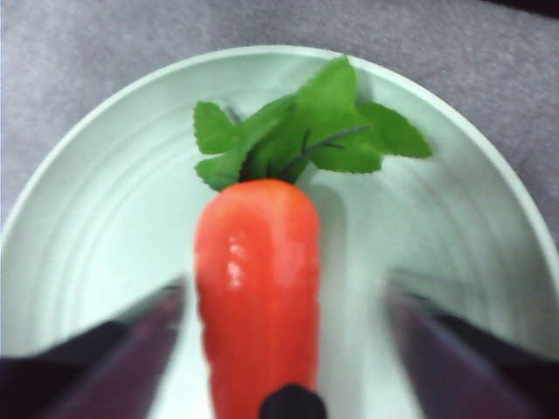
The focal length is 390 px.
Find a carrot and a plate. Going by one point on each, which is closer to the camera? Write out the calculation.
Carrot: pixel (258, 280), depth ~ 11.4 cm
Plate: pixel (96, 218), depth ~ 17.1 cm
Depths: 11.4 < 17.1
Answer: carrot
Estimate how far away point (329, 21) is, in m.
0.170
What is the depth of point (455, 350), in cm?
9.1
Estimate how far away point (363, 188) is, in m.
0.151
